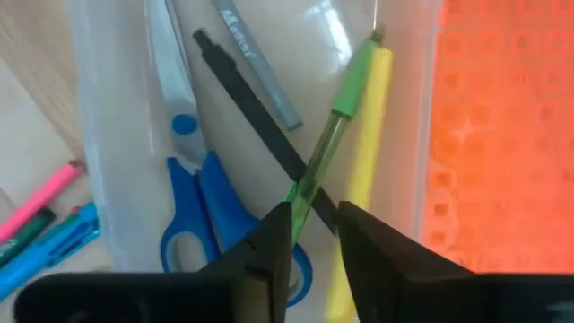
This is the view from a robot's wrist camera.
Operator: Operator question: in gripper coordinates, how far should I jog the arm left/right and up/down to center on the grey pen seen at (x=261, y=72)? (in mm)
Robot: 23 to the left, 48 up
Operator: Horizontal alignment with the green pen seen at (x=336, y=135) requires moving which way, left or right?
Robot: right
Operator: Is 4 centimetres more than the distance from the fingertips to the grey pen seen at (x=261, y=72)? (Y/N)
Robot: N
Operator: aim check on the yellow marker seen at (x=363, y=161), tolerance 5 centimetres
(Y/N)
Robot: Y
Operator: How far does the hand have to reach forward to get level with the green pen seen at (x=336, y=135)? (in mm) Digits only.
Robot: 31
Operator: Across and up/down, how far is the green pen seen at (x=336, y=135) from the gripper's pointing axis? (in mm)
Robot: 11 to the right, 22 up
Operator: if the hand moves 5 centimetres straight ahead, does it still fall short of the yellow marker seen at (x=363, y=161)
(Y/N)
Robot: N
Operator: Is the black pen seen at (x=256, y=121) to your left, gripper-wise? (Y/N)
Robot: Y
